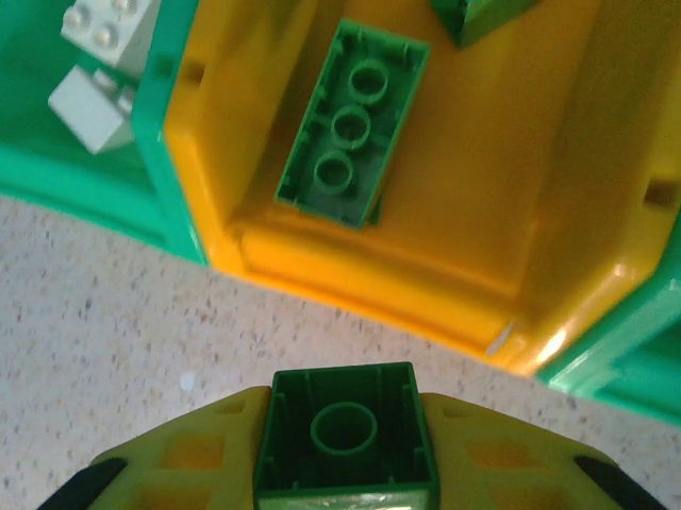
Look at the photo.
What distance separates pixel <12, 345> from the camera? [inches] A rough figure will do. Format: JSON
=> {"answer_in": 8}
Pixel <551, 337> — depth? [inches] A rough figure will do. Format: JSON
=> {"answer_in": 5}
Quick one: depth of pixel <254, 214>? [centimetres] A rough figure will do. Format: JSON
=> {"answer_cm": 14}
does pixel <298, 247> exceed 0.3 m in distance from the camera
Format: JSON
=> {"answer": false}
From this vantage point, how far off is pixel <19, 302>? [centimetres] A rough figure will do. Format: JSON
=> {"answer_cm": 21}
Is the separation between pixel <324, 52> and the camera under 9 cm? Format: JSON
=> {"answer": false}
